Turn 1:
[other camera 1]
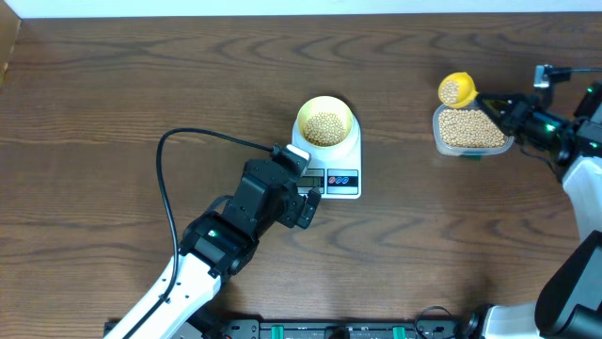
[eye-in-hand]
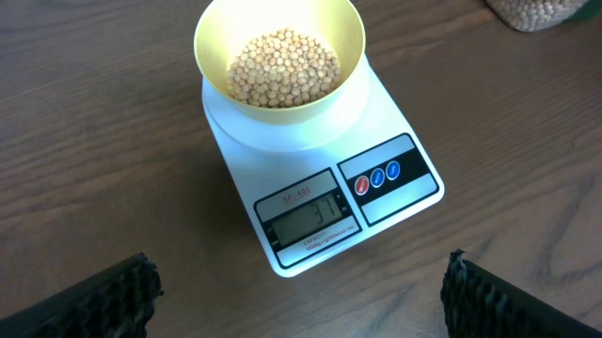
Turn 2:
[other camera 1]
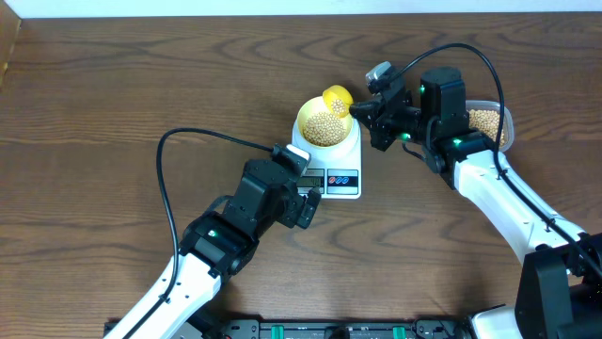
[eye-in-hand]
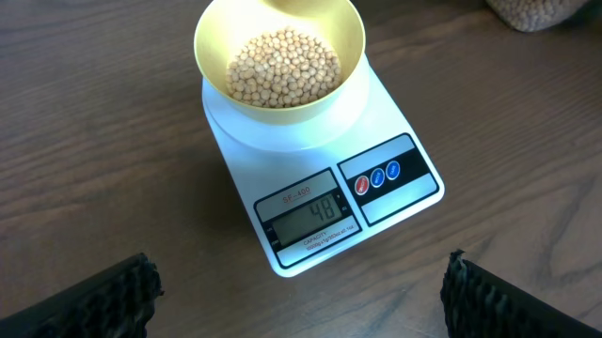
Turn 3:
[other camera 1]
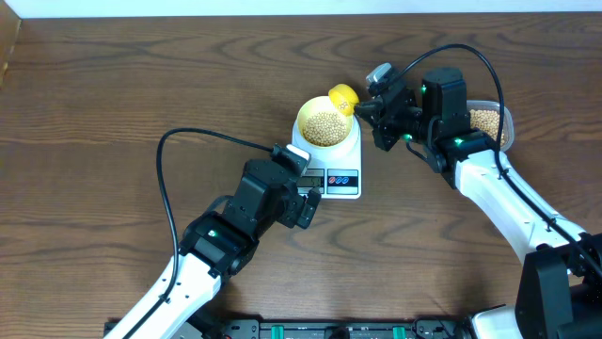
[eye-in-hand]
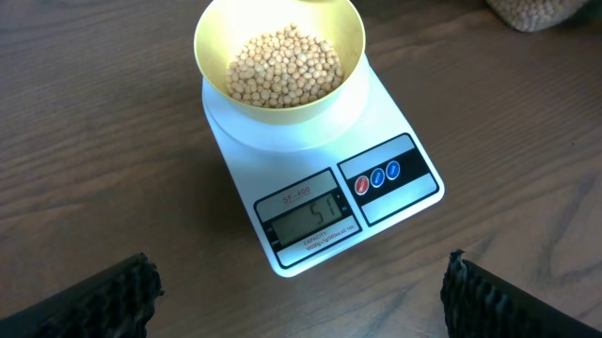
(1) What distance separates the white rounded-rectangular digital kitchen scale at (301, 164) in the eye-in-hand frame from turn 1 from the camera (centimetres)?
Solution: Somewhere near 24.3 cm.
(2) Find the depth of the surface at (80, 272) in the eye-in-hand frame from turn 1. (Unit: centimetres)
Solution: 23.5 cm.
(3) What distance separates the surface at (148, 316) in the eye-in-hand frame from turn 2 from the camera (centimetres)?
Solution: The camera is 9.2 cm from the surface at (148, 316) in the eye-in-hand frame from turn 2.
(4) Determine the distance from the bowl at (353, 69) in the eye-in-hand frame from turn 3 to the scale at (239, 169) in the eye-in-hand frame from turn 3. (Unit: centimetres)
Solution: Somewhere around 11.3 cm.
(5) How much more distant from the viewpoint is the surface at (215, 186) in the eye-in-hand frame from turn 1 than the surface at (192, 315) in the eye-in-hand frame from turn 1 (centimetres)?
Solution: 3.5 cm farther.
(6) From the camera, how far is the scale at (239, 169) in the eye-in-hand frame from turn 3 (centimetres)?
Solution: The scale at (239, 169) in the eye-in-hand frame from turn 3 sits about 24.1 cm away.
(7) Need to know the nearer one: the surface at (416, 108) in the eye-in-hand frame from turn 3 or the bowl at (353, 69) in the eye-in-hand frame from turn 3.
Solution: That's the bowl at (353, 69) in the eye-in-hand frame from turn 3.
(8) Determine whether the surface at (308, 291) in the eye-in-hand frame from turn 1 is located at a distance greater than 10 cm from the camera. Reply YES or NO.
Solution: YES
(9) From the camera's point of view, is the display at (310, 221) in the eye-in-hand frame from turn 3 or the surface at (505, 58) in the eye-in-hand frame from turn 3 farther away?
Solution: The more distant is the surface at (505, 58) in the eye-in-hand frame from turn 3.
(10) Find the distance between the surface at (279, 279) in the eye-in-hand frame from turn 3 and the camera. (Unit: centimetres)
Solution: It's roughly 23.5 cm from the lens.
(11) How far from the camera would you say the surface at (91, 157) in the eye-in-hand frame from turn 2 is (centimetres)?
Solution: About 26.9 cm.
